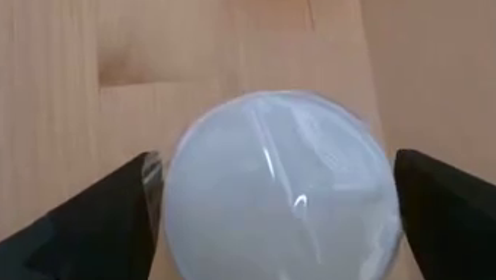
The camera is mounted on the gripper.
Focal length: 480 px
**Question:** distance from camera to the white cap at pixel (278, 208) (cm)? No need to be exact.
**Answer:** 9 centimetres

